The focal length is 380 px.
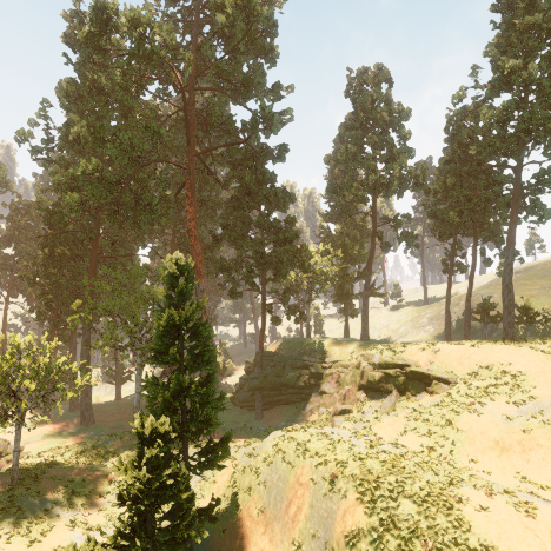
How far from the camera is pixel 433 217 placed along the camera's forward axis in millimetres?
40334

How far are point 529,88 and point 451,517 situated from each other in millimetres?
31364

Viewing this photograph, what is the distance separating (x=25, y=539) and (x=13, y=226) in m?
48.6

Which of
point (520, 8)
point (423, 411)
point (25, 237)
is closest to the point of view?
point (423, 411)

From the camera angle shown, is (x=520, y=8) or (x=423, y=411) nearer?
(x=423, y=411)

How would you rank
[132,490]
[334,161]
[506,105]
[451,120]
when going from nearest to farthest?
[132,490] → [506,105] → [451,120] → [334,161]

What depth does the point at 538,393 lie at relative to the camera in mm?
24418

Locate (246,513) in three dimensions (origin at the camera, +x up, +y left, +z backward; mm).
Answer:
(-13717, 1674, -20668)

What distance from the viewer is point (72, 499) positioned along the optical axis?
74.7 feet

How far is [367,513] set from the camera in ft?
54.1

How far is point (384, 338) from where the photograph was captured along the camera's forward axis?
199ft

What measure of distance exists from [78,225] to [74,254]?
3449 millimetres

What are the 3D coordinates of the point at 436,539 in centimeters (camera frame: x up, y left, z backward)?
(-1051, -634, -1470)

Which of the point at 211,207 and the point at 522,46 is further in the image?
the point at 211,207

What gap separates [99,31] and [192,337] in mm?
25736

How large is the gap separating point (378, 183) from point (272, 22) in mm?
18263

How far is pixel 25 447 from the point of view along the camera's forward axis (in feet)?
104

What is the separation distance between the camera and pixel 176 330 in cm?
2026

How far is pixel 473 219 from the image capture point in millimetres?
36231

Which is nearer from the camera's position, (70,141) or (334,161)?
(70,141)

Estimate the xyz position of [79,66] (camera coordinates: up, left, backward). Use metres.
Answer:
(21.07, 19.99, -38.49)

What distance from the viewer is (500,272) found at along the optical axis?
58347 millimetres

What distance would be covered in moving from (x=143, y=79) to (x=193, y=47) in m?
6.82
